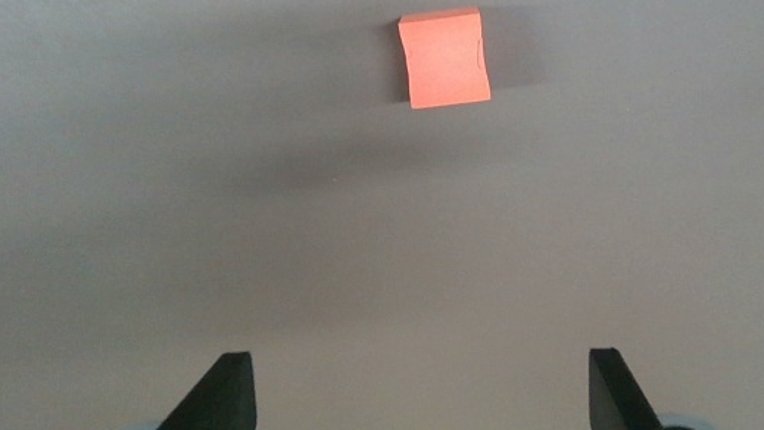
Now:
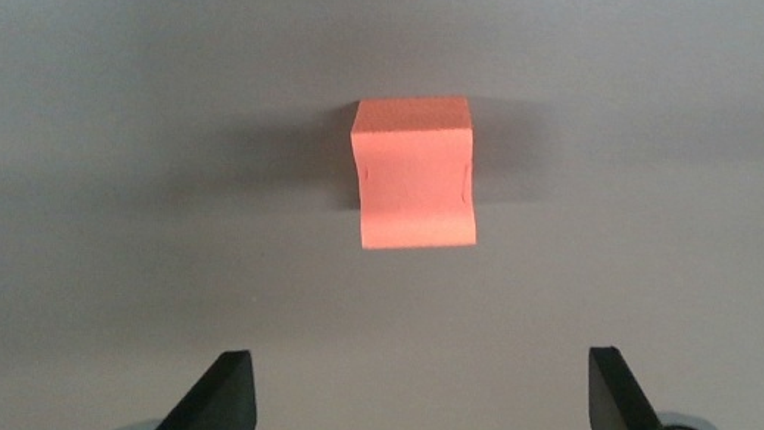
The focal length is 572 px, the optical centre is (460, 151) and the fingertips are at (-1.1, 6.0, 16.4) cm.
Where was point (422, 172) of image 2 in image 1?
[448, 48]
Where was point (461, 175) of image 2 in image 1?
[475, 48]
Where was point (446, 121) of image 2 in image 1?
[462, 12]
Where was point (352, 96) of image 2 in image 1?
[396, 14]
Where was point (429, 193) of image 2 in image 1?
[454, 64]
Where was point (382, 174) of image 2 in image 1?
[420, 51]
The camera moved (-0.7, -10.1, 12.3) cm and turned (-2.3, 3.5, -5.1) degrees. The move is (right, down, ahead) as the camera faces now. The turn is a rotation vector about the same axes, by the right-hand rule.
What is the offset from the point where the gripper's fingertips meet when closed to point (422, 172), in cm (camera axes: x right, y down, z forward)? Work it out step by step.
In image 1: (448, 48)
Lens distortion: small
Without the rotation = (448, 48) rotated by (2.3, -3.5, 5.1) degrees = (423, 22)
Parallax in y = 22 - 172 = -150 px
Pixels from centre = 22 - 151 = -129 px
Depth = (focal length * move down - pixels from centre * move ahead) / parallax = (572 * (-10.1) - (-129) * 12.3) / (-150) = (-5777.2 - (-1586.7)) / (-150) = -4190.5 / (-150) = 27.9 cm
Right of the camera = (x - centre x) * depth / focal length = (422 - 460) * 27.9 / 572 = -1.9 cm
Down from the camera = (y - centre y) * depth / focal length = (172 - 151) * 27.9 / 572 = 1.0 cm
Offset = (right, down, depth) - fingertips = (-1.9, 1.0, 27.9) - (-1.1, 6.0, 16.4) = (-0.8, -5.0, 11.5) cm
Between the fingers? no
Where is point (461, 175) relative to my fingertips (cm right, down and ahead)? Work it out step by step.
In image 1: (475, 48)
Lens distortion: small
Without the rotation = (475, 48) rotated by (2.3, -3.5, 5.1) degrees = (450, 24)
Parallax in y = 24 - 175 = -151 px
Pixels from centre = 24 - 151 = -127 px
Depth = (focal length * move down - pixels from centre * move ahead) / parallax = (572 * (-10.1) - (-127) * 12.3) / (-151) = (-5777.2 - (-1562.1)) / (-151) = -4215.1 / (-151) = 27.9 cm
Right of the camera = (x - centre x) * depth / focal length = (461 - 460) * 27.9 / 572 = 0.0 cm
Down from the camera = (y - centre y) * depth / focal length = (175 - 151) * 27.9 / 572 = 1.2 cm
Offset = (right, down, depth) - fingertips = (0.0, 1.2, 27.9) - (-1.1, 6.0, 16.4) = (1.1, -4.8, 11.5) cm
Between the fingers? no
